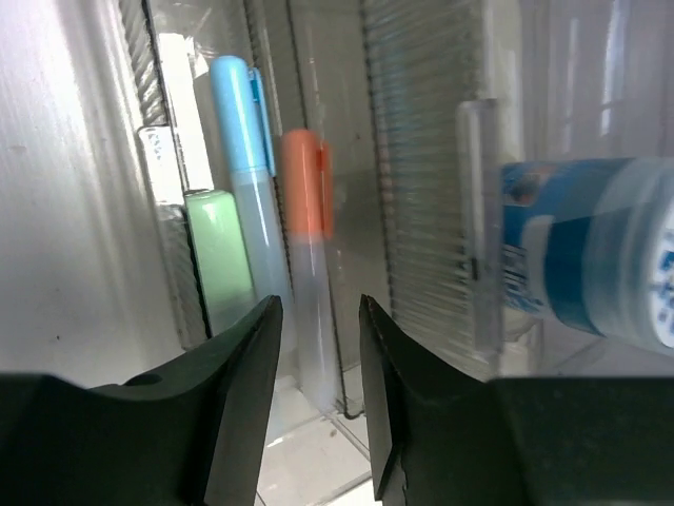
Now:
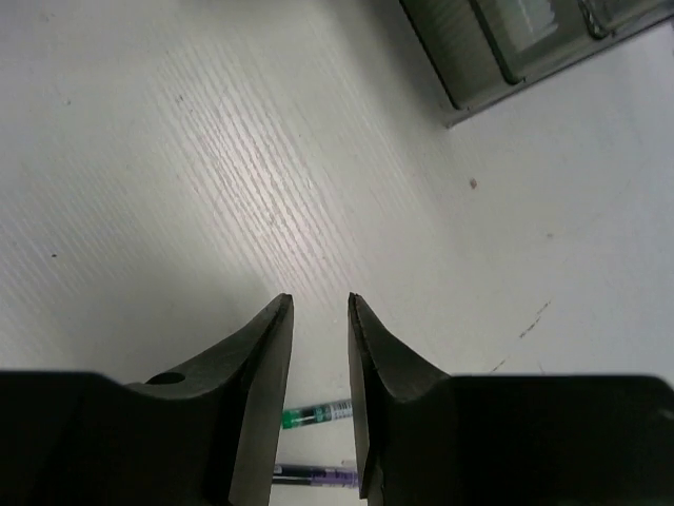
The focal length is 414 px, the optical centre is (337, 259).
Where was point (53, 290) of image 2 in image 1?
out of view
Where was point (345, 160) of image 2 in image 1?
hidden
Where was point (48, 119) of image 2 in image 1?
out of view
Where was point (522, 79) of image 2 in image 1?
hidden
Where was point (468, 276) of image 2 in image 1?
out of view
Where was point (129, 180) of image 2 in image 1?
out of view
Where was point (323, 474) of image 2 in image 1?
out of view
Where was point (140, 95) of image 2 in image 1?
[10, 333]
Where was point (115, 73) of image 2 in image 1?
out of view
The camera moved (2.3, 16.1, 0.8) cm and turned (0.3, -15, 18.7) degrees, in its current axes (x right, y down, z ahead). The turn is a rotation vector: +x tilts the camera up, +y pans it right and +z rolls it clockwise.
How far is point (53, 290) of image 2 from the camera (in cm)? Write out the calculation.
In image 1: out of view, so can't triangulate
Depth by eye ≈ 20.5 cm
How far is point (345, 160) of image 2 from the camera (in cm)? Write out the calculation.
In image 1: hidden, so can't triangulate
Depth by eye ≈ 24.9 cm
